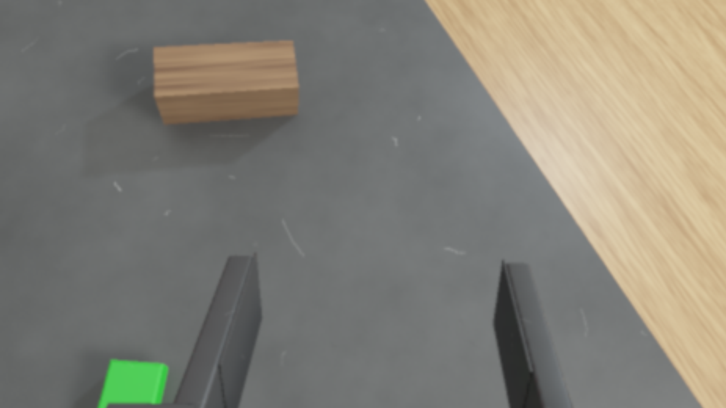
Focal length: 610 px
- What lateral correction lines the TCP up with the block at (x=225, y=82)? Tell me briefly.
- Should be 92 mm left.
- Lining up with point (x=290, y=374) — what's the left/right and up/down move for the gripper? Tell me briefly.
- The move is 49 mm left and 135 mm down.
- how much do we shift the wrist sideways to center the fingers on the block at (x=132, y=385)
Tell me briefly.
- About 118 mm left, I think.
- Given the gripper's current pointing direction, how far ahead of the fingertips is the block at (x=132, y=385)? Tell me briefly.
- Approx. 70 mm.
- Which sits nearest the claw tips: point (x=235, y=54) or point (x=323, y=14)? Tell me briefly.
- Point (x=235, y=54) — that one's closer.
